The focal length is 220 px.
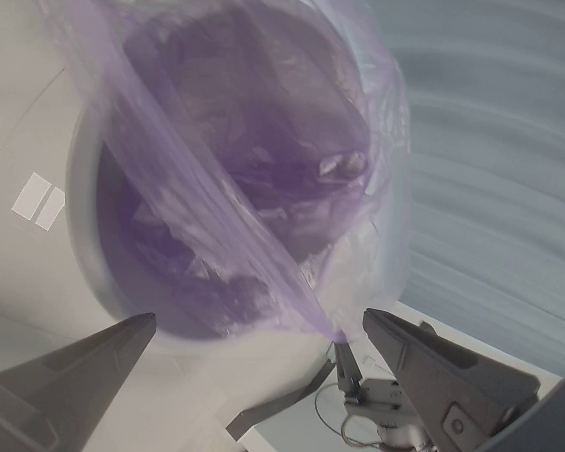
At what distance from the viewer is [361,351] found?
1736 millimetres

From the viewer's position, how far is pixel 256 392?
37.03 inches

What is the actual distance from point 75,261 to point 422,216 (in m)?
0.994

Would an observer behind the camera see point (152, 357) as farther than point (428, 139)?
No

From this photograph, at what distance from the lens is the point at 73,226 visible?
0.738ft

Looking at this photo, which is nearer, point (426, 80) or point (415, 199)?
point (426, 80)

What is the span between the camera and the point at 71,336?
0.260 meters

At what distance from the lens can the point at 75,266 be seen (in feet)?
0.797

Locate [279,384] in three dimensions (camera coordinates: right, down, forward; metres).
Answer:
(0.004, 0.903, 1.137)

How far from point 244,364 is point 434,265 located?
0.927 m

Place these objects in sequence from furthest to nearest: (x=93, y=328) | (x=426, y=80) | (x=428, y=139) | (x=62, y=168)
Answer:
1. (x=428, y=139)
2. (x=426, y=80)
3. (x=93, y=328)
4. (x=62, y=168)

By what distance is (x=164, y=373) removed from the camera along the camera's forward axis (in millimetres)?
460

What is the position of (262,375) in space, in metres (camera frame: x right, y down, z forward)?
(-0.074, 0.660, 0.892)

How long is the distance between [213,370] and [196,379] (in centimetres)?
5.9

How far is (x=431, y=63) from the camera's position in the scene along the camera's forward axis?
34.5 centimetres

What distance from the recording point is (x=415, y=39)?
0.337 m

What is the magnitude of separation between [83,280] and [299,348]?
1.098 m

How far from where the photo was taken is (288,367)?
1114 mm

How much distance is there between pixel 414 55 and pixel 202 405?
116.1 centimetres

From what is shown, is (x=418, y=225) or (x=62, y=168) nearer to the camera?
(x=62, y=168)

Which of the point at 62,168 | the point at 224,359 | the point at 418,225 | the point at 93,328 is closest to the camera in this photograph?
the point at 62,168

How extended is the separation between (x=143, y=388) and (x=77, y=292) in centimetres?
34.6

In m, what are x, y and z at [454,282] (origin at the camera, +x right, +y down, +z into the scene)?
(0.849, 0.288, 0.960)
